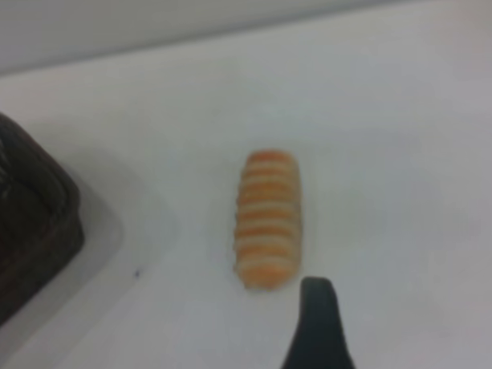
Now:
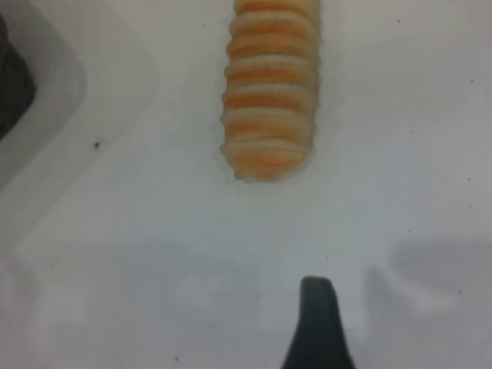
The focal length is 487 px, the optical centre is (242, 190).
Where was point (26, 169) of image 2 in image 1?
[79, 295]
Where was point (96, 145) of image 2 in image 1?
[137, 274]
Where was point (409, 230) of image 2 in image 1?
[377, 324]
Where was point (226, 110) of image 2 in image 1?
[237, 240]
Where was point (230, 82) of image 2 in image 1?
[239, 222]
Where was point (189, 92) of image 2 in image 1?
[208, 232]
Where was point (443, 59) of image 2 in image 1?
[386, 204]
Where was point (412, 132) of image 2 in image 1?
[371, 253]
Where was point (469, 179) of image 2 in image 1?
[415, 284]
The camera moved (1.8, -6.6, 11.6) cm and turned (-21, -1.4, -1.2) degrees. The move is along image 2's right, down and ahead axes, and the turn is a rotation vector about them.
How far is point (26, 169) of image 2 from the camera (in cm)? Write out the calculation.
Same point in image 1: (79, 295)
Lens distortion: small
With the camera's turn undone = (79, 295) rotated by (21, 1.4, 1.2) degrees = (93, 111)
Disparity in x = 93 − 26 = 67 px
Pixels from centre = 93 − 242 = -149 px
Depth = (focal length × move right − pixels from centre × move ahead) ÷ disparity = (487 × 1.8 − (-149) × 11.6) ÷ 67 = (876.6 − (-1728.4)) ÷ 67 = 2605 ÷ 67 = 38.9 cm
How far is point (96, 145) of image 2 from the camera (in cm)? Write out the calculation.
Same point in image 1: (137, 274)
Lens distortion: small
With the camera's turn undone = (137, 274) rotated by (21, 1.4, 1.2) degrees = (149, 91)
Disparity in y = 91 − 145 = -54 px
Pixels from centre = 91 − 190 = -99 px
Depth = (focal length × move down − pixels from centre × move ahead) ÷ disparity = (487 × (-6.6) − (-99) × 11.6) ÷ (-54) = (-3214.2 − (-1148.4)) ÷ (-54) = -2065.8 ÷ (-54) = 38.3 cm
